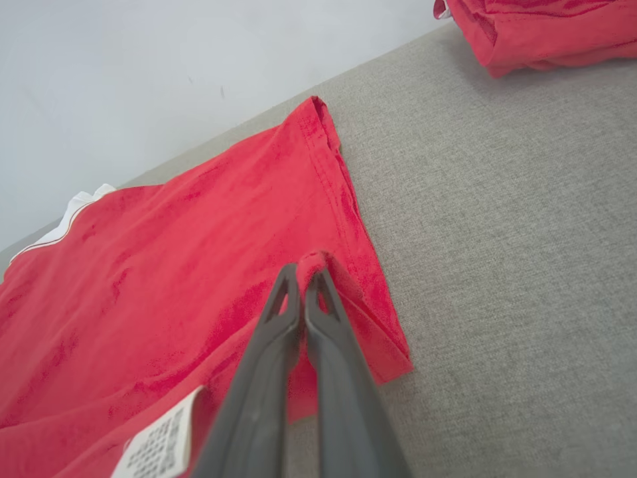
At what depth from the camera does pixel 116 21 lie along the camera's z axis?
454 millimetres

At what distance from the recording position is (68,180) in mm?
598

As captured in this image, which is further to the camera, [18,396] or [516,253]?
[18,396]

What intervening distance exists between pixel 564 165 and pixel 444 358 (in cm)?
12.5

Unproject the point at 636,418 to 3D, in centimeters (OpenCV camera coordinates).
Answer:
(11.0, 6.2, 10.3)

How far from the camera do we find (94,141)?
557 millimetres

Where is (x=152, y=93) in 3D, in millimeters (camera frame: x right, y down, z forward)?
(-264, -230, 520)

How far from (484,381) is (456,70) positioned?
0.248 meters

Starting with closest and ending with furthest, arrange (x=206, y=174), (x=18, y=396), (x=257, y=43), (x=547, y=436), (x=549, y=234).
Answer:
(x=547, y=436)
(x=549, y=234)
(x=18, y=396)
(x=206, y=174)
(x=257, y=43)

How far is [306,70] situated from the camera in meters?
0.524

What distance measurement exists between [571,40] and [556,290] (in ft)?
0.536

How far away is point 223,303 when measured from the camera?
0.194 metres

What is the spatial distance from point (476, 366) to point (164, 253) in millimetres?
230

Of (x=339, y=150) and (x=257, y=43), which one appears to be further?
(x=257, y=43)

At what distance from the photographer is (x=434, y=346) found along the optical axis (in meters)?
0.141

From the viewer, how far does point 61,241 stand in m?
0.342

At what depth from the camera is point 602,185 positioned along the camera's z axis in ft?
0.526
